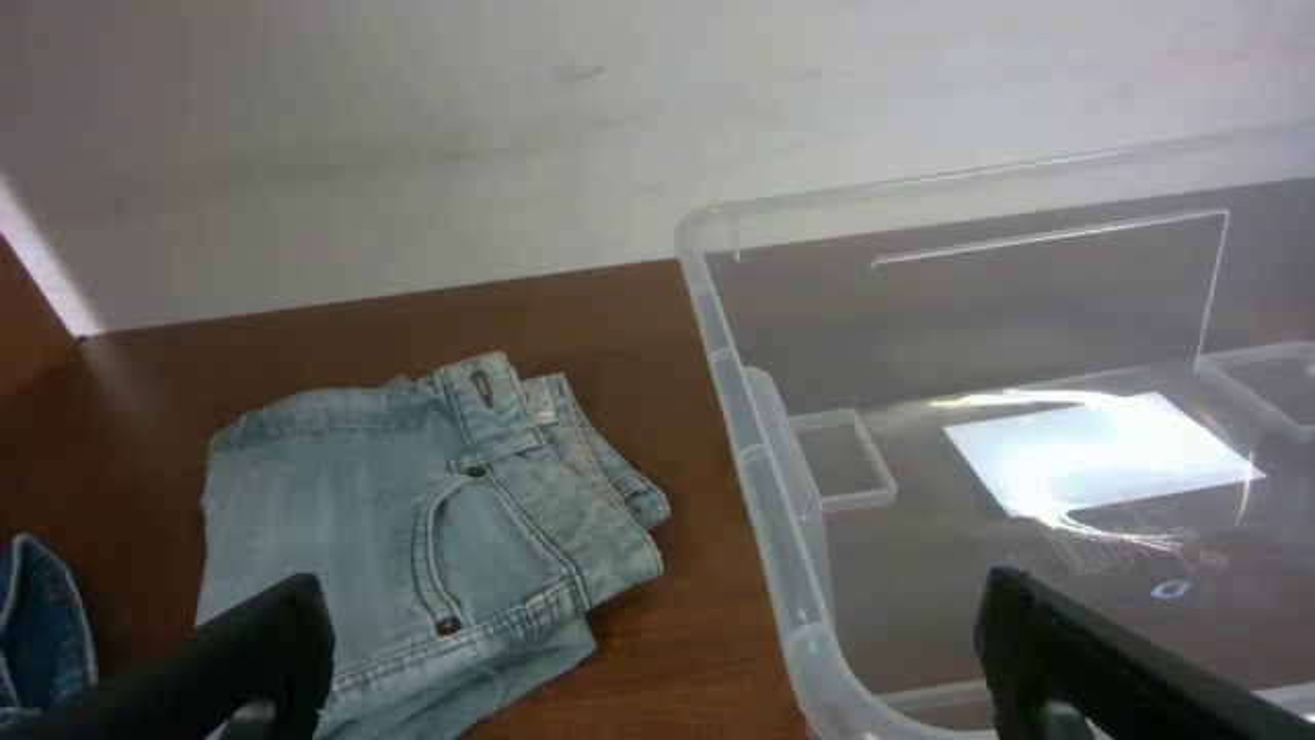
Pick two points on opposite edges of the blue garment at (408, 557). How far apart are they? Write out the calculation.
Actual size ≈ 21.0 cm
Opposite edges: (200, 601), (665, 505)
Apparent size = √((665 - 200)² + (601 - 505)²) = 475 px
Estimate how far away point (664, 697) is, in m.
0.266
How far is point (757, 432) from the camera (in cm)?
19.8
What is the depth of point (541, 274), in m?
0.635
